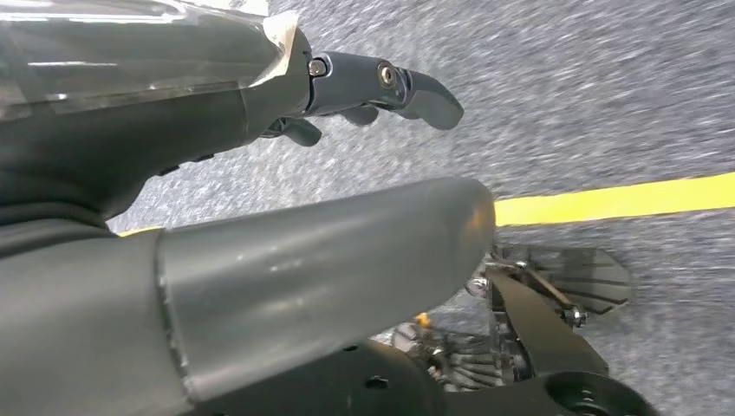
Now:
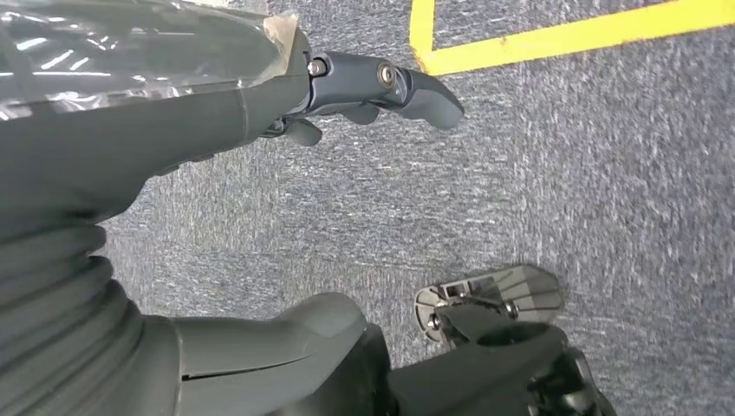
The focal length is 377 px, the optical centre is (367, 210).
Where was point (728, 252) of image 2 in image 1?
out of view
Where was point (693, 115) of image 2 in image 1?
out of view
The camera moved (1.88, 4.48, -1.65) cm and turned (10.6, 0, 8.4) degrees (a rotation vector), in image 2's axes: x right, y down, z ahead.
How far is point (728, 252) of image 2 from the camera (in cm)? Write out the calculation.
Match in image 1: out of view, so can't triangulate
Depth by eye ≈ 34.9 cm
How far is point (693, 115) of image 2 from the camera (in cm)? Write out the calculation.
Match in image 1: out of view, so can't triangulate
Depth by eye ≈ 36.2 cm
